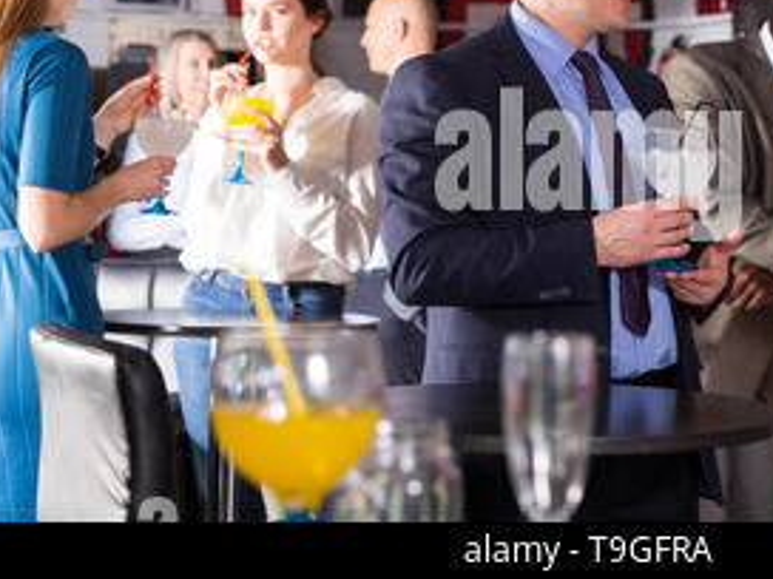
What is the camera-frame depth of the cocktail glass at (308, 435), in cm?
133.3
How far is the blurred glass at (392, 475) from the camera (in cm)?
127.6
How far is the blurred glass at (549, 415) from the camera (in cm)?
135.4
